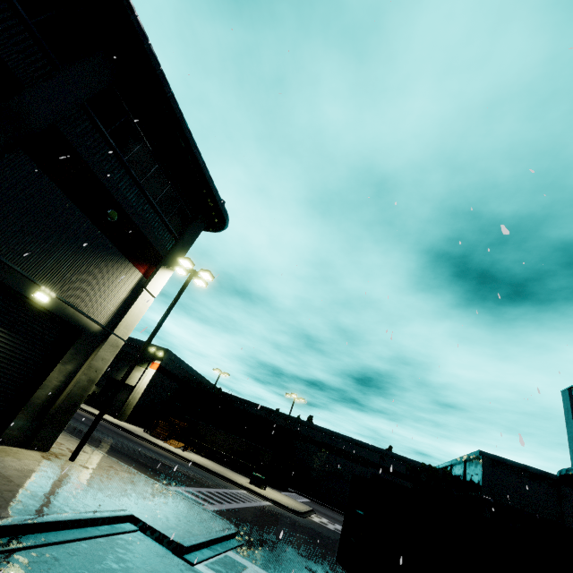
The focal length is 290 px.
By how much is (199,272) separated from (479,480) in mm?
58041

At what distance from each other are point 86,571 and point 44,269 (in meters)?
9.04

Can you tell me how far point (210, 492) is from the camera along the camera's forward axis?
1856cm

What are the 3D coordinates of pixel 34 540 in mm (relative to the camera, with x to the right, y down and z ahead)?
(-5178, 5215, 5887)

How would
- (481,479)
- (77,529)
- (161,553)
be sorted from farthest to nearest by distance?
(481,479)
(161,553)
(77,529)

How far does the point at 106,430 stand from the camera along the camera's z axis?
87.7 ft

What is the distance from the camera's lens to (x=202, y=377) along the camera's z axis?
53.9 metres

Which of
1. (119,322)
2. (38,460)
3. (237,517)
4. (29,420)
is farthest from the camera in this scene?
(237,517)

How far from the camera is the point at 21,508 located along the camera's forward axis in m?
6.45

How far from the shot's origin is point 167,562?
24.5 ft

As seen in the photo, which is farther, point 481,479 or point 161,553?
point 481,479

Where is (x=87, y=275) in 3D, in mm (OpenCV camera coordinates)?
(-8137, -457, 11703)

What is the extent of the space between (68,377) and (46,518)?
658 cm

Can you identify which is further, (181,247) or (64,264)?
(181,247)

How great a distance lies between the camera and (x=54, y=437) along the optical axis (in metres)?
11.4

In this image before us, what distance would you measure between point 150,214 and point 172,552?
512 inches

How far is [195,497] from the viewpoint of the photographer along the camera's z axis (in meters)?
15.7

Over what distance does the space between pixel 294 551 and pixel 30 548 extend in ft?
38.6

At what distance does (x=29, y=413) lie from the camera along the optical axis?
34.8 feet

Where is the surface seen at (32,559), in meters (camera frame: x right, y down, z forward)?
(-4.82, 5.18, 5.45)

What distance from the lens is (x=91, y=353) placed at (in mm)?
12469

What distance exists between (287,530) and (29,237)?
20.0 m

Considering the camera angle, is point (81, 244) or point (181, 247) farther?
point (181, 247)
